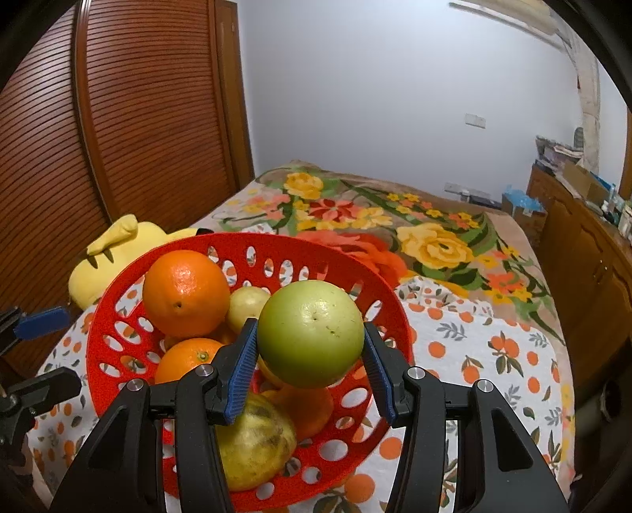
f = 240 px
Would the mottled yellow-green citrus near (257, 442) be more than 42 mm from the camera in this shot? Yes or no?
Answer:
yes
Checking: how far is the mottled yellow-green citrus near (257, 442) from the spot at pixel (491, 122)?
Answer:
Around 2132 mm.
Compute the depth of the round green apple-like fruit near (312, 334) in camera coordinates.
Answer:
Maybe 87 mm.
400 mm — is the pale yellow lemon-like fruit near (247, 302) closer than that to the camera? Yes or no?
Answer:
yes
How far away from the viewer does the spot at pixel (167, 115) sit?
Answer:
Estimated at 729 mm.
